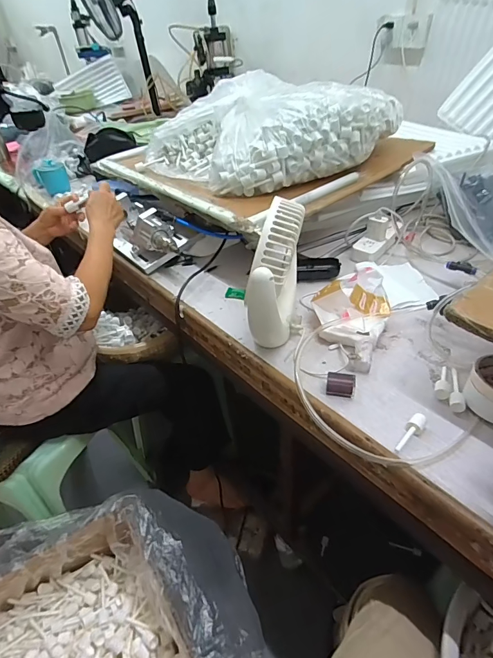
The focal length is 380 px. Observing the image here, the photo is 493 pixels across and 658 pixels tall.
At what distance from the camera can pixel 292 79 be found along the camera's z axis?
6.254 ft

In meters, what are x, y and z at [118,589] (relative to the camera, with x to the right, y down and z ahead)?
(-0.237, 0.480, 0.706)

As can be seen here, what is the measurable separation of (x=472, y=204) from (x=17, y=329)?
0.97 meters

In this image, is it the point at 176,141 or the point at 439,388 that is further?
the point at 176,141

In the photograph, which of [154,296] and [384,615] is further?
[154,296]

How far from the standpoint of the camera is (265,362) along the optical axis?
1.915ft

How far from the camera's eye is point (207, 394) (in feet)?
3.21

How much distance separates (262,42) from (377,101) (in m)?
1.44

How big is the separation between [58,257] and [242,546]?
3.973 ft

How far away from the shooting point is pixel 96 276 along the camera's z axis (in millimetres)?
692

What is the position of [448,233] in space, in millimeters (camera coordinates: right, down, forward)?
(460, -218, 872)

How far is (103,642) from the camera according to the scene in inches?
25.11

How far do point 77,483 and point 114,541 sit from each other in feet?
2.03

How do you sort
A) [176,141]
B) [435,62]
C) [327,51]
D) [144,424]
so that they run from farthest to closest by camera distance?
1. [327,51]
2. [435,62]
3. [144,424]
4. [176,141]

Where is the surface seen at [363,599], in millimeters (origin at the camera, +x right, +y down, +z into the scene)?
(183, 421, 596)

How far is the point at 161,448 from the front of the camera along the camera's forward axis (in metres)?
1.20

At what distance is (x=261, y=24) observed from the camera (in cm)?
187.1

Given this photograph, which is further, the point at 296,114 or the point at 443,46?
the point at 443,46

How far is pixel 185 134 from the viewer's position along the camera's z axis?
3.353 feet

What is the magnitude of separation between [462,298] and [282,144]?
47.8 centimetres

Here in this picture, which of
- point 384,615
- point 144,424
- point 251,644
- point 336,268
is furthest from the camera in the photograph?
point 144,424

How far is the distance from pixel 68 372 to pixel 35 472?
245 mm

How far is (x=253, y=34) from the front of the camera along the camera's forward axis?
1.92 meters
